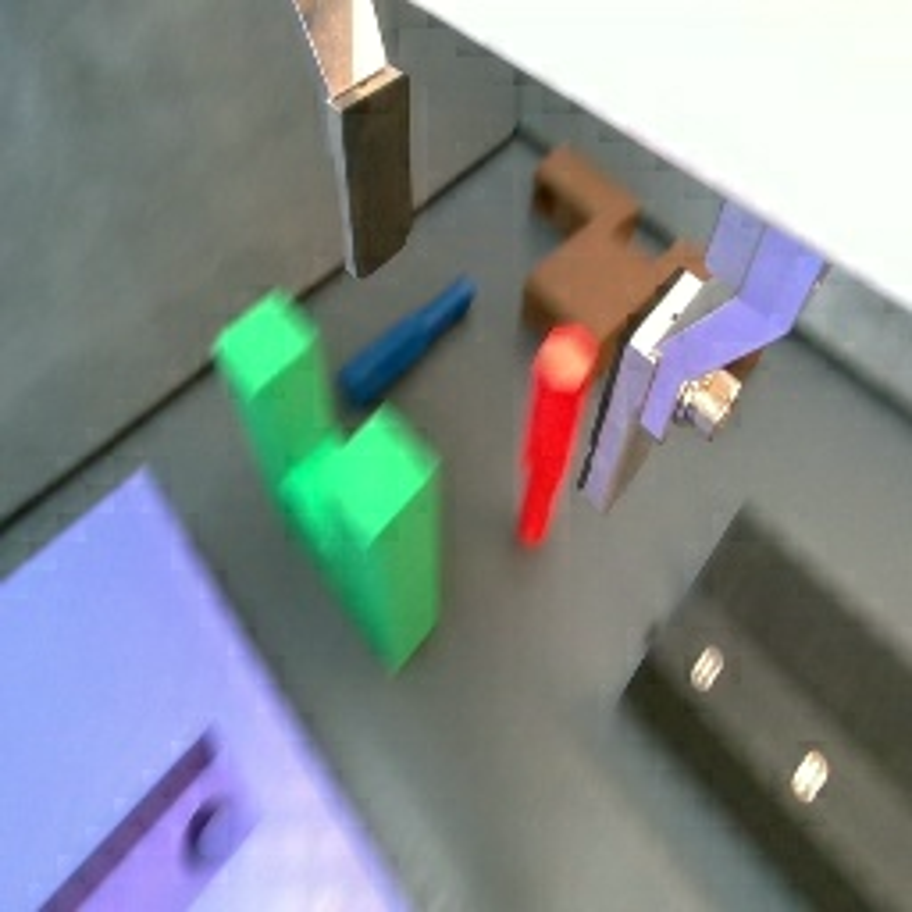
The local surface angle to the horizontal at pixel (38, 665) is 1°.
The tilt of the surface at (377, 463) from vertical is 89°.
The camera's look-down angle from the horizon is 54°.
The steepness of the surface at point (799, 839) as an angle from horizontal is 90°.
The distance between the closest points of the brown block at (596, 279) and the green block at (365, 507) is 149 mm.
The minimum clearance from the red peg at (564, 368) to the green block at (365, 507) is 49 mm.
